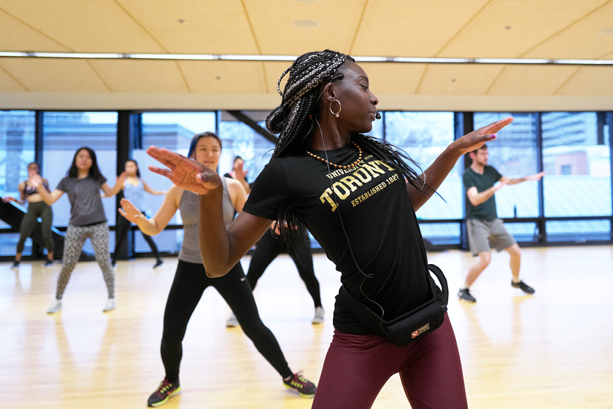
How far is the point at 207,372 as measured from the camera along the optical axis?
2.87m

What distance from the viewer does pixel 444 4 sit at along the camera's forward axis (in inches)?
210

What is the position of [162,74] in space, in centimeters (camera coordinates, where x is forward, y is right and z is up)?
(714, -240, 217)

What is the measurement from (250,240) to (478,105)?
863cm

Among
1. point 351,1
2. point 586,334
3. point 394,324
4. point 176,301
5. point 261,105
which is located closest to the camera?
point 394,324

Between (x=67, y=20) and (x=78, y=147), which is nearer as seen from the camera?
(x=67, y=20)

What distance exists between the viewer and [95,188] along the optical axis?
4.39 m

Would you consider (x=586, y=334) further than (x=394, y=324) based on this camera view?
Yes

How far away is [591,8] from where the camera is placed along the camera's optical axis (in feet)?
18.2

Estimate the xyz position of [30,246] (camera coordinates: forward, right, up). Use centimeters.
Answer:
(829, -535, -81)

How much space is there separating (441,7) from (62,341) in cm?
551

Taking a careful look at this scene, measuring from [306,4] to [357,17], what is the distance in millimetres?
743

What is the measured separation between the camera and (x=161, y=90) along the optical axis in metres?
7.61

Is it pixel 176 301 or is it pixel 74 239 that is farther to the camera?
pixel 74 239

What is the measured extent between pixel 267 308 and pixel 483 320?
209 cm

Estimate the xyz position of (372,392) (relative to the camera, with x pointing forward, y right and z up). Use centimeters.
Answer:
(113, 17, -50)

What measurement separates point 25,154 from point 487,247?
8.48m

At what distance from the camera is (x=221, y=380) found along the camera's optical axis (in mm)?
2736

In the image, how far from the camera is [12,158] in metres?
8.34

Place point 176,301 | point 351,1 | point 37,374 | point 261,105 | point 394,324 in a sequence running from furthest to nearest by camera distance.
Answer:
point 261,105 → point 351,1 → point 37,374 → point 176,301 → point 394,324

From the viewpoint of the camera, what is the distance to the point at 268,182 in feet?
3.78

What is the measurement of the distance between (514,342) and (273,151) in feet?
9.35

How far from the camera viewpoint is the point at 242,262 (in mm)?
7551
